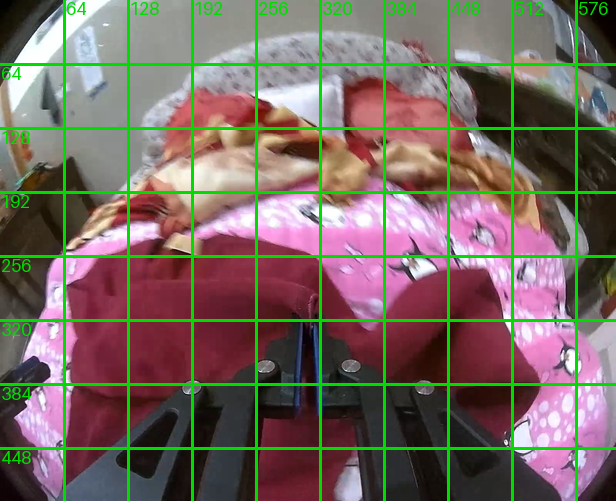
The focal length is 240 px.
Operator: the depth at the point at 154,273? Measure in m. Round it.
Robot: about 0.22m
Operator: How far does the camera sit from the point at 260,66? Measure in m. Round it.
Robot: about 0.59m
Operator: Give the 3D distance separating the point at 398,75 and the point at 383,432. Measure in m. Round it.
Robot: about 0.91m
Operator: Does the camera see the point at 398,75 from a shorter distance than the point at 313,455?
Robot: no
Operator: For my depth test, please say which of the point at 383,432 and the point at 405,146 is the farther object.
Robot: the point at 405,146
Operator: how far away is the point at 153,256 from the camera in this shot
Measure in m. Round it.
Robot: about 0.23m
